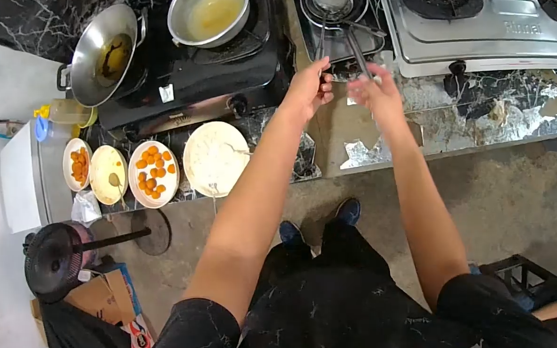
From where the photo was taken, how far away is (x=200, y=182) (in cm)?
77.1

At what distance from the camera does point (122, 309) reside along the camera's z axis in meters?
1.611

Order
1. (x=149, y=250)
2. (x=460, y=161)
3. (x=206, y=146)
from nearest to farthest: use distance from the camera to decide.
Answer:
(x=206, y=146) → (x=460, y=161) → (x=149, y=250)

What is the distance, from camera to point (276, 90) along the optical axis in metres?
0.669

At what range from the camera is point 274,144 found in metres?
0.434

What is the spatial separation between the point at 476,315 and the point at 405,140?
1.003 feet

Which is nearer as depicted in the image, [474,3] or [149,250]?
[474,3]

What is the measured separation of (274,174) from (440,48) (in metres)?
0.459

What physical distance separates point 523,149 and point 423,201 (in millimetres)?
1471

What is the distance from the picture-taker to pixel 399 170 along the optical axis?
0.462 metres

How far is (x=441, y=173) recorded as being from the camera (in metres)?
1.369

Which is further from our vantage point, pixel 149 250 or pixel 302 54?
pixel 149 250

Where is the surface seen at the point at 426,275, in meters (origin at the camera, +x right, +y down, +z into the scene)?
(0.237, 0.169, 0.406)

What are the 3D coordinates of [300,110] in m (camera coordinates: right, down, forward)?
(0.035, -0.105, 0.468)

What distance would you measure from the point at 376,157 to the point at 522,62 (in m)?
0.482

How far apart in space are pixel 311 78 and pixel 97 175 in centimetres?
81.3

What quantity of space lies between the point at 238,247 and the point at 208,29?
54.3 cm

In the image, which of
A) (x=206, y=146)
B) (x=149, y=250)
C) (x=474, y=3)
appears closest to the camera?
(x=474, y=3)

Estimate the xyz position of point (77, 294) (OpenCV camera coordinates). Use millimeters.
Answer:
(-1256, 720, 1331)

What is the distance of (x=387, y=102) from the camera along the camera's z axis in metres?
0.467

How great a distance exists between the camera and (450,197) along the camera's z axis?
53.33 inches

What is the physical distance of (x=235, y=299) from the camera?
1.079ft
